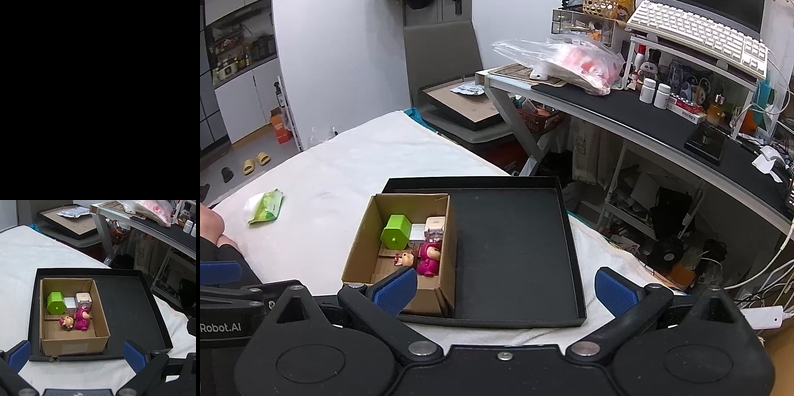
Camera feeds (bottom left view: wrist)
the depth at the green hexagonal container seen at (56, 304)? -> 49.1 cm
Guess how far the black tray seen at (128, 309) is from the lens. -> 57.5 cm
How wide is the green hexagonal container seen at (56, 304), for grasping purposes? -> 5.2 cm
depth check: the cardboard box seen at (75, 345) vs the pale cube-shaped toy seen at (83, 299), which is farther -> the pale cube-shaped toy
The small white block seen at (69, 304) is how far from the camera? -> 52.7 cm
